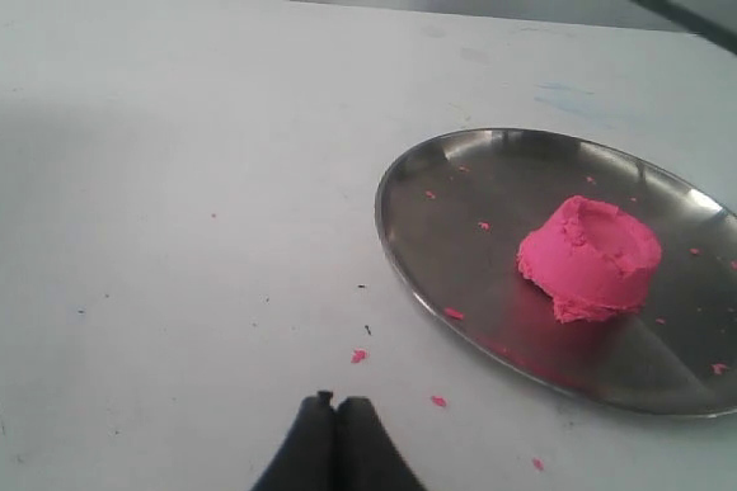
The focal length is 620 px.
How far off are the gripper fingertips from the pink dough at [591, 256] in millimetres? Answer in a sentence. Measured at the fingertips, my distance to the pink dough at [591, 256] is 259 millimeters.
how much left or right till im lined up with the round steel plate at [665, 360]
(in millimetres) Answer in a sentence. Lining my fingers up with the round steel plate at [665, 360] takes a sideways move of 176 millimeters right.
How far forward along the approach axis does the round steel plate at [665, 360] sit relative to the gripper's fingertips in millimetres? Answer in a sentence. Projected onto the approach axis, the distance from the fingertips to the round steel plate at [665, 360] comes to 197 millimeters.
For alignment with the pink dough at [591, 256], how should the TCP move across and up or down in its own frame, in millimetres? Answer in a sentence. The alignment correction needed for the pink dough at [591, 256] in the end effector's frame is 138 millimeters right and 36 millimeters down.
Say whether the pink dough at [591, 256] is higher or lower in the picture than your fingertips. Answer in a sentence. In the picture, the pink dough at [591, 256] appears higher than the fingertips.
